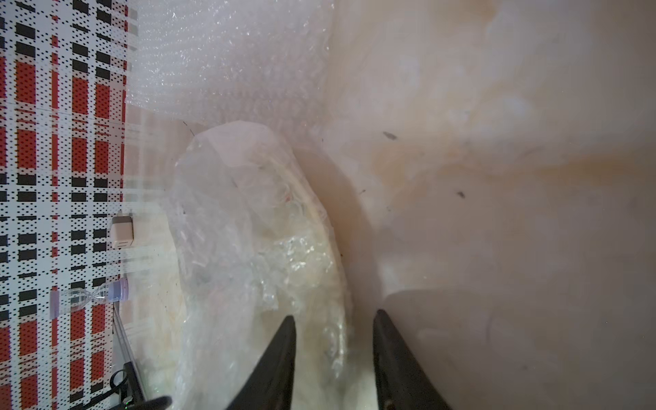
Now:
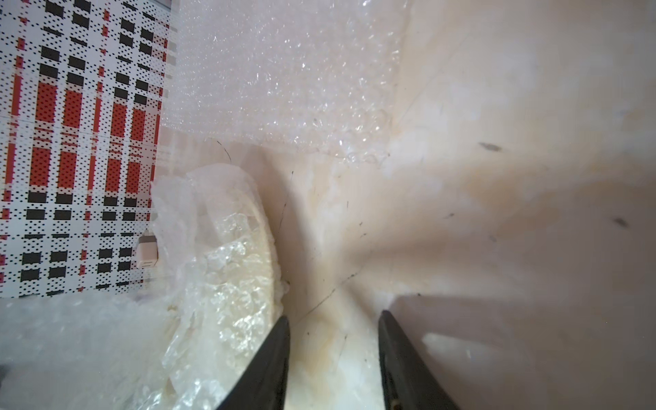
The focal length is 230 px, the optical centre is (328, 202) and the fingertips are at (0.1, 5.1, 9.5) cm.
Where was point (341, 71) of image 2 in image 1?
[284, 61]
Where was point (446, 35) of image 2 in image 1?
[363, 37]
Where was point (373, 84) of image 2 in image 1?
[310, 75]
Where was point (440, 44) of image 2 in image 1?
[359, 45]
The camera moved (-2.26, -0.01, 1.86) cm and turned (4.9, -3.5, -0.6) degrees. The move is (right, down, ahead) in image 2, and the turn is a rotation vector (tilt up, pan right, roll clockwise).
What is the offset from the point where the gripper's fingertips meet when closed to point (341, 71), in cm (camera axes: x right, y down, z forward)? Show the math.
In image 1: (284, 61)
Lens distortion: small
Corrected for the turn = (284, 61) rotated by (-4.9, 3.5, 0.6) degrees = (301, 88)
Parallax in x = 301 − 341 = -40 px
Pixels from centre = 301 − 328 = -27 px
Depth = (focal length × move right − pixels from centre × move ahead) / parallax = (230 × (-2.26) − (-27) × 1.86) / (-40) = (-519.8 − (-50.22)) / (-40) = -469.58 / (-40) = 11.7 cm
Right of the camera ≈ 0.7 cm
Down from the camera ≈ -6.2 cm
From the fingertips = (right, down, depth) − fingertips = (0.7, -6.2, 11.7) − (0.1, 5.1, 9.5) = (0.6, -11.3, 2.2) cm
Would closing now pinch that exact spot? no
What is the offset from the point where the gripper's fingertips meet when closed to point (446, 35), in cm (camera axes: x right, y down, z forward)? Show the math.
In image 1: (363, 37)
Lens distortion: small
Corrected for the turn = (363, 37) rotated by (-4.9, 3.5, 0.6) degrees = (377, 64)
Parallax in x = 377 − 446 = -69 px
Pixels from centre = 377 − 328 = 49 px
Depth = (focal length × move right − pixels from centre × move ahead) / parallax = (230 × (-2.26) − 49 × 1.86) / (-69) = (-519.8 − 91.14) / (-69) = -610.94 / (-69) = 8.9 cm
Right of the camera ≈ 4.5 cm
Down from the camera ≈ -6.0 cm
From the fingertips = (right, down, depth) − fingertips = (4.5, -6.0, 8.9) − (0.1, 5.1, 9.5) = (4.4, -11.1, -0.6) cm
Would closing now pinch that exact spot? no
